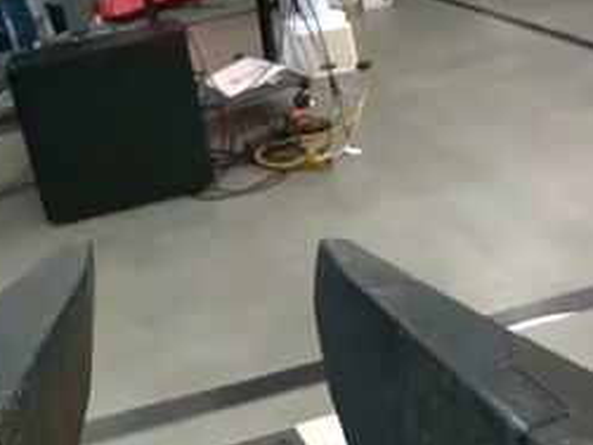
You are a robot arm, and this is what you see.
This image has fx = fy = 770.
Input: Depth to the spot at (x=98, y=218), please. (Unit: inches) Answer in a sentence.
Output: The spot at (x=98, y=218) appears at a camera distance of 99.3in.
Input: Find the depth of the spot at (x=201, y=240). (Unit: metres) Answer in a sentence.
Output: Seen from the camera, the spot at (x=201, y=240) lies at a depth of 2.328m.
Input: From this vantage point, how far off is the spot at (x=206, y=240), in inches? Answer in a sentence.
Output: From the lens, the spot at (x=206, y=240) is about 91.5in away.
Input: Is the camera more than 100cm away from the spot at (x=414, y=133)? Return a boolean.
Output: True
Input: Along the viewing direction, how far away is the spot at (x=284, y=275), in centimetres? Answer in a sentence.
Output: The estimated depth of the spot at (x=284, y=275) from the camera is 211.2cm.
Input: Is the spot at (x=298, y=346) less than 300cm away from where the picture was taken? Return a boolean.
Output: True
